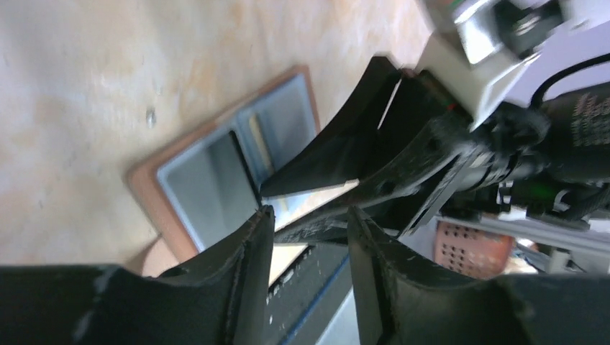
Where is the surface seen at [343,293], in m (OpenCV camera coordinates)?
(0.041, 0.151, 0.386)

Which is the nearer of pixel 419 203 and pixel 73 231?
pixel 73 231

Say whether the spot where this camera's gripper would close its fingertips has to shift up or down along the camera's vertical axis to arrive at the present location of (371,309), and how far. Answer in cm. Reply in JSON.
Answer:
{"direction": "down", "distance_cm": 1.8}

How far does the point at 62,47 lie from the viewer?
0.12m

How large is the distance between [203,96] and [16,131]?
0.09 m

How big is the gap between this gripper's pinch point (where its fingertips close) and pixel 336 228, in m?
0.05

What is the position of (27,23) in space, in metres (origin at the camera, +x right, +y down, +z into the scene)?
(-0.104, -0.055, 0.113)

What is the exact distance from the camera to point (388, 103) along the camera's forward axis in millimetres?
197

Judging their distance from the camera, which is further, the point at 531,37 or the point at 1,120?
the point at 531,37

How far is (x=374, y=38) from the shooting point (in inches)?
14.13

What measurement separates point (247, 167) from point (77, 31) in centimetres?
11.2

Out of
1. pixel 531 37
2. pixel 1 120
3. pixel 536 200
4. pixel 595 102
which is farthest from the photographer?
pixel 536 200

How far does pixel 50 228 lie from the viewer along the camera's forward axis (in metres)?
0.13

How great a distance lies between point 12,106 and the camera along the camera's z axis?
0.11 meters

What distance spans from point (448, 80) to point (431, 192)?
0.06 metres

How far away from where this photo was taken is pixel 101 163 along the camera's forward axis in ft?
0.46

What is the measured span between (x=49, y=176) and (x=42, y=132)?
0.059ft

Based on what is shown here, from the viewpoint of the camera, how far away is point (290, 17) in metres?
0.23

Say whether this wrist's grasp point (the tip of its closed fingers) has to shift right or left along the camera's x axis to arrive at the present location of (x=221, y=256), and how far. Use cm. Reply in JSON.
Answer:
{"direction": "left", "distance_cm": 2.4}

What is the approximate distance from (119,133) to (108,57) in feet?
0.11

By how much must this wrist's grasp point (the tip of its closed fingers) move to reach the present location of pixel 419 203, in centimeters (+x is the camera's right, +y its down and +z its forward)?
(6.2, -0.2, 2.6)

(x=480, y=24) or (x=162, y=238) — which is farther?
(x=162, y=238)

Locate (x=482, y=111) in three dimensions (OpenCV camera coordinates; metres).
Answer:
(0.088, -0.031, 0.158)

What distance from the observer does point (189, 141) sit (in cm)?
17.7

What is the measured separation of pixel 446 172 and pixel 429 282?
0.10 m

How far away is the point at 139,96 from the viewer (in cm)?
15.1

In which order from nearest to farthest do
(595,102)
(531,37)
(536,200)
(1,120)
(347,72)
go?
(1,120) < (531,37) < (595,102) < (536,200) < (347,72)
